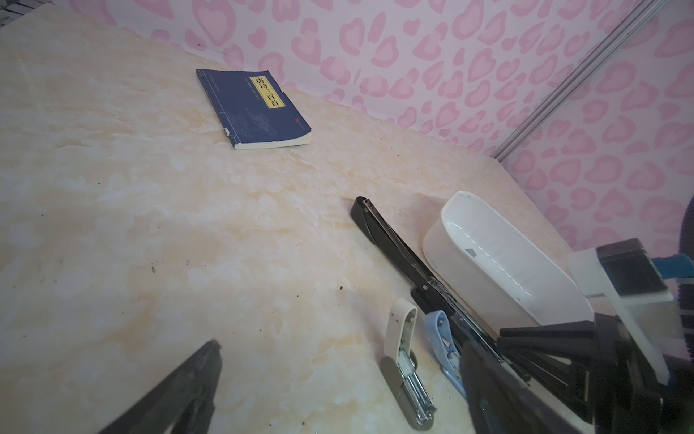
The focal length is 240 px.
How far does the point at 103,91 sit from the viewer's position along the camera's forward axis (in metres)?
0.315

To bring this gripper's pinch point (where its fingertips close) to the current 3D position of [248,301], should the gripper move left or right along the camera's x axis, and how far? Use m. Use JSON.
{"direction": "left", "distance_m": 0.084}

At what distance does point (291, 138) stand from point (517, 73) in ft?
2.195

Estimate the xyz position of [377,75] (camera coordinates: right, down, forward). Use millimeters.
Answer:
(97, -319, 590)

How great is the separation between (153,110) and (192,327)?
28.6 centimetres

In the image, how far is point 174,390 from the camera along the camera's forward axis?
0.230 ft

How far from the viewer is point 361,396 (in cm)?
22.1

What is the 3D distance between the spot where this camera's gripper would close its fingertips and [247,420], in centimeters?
14.2

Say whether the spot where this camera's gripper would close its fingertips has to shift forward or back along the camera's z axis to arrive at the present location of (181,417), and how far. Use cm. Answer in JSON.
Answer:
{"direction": "back", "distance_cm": 1.9}

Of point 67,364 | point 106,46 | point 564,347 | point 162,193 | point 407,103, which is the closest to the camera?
point 67,364

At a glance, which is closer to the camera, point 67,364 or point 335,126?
point 67,364

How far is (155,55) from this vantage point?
40.6 cm

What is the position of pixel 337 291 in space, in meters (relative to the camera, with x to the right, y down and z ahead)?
(-0.001, 0.080, 0.276)

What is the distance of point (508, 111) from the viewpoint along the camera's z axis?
743mm

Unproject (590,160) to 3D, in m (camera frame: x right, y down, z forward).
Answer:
(0.686, -0.141, 0.658)

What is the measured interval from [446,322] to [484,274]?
90 millimetres

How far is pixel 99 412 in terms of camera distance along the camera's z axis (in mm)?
154

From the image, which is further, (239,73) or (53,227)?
(239,73)

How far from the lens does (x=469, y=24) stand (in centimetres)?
54.8

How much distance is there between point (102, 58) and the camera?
13.83 inches

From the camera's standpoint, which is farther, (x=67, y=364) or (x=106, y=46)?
(x=106, y=46)

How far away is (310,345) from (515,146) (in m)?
0.924

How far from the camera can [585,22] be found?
23.35 inches

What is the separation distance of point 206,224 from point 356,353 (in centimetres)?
20.0

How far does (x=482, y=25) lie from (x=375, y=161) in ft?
1.326

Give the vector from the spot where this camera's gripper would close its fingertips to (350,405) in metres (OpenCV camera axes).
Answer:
(0.012, 0.105, 0.119)

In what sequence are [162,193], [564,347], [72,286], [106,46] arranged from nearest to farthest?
[72,286] → [564,347] → [162,193] → [106,46]
